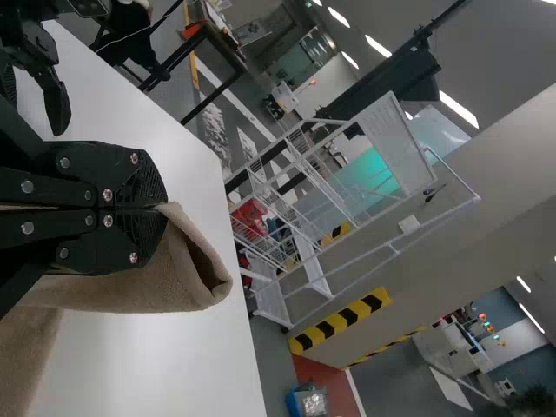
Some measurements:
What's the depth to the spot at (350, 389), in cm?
284.6

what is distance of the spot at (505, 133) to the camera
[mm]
2247

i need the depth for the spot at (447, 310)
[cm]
257.9

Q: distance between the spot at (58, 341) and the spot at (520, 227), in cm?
234.3

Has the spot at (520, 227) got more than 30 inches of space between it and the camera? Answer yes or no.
Yes.

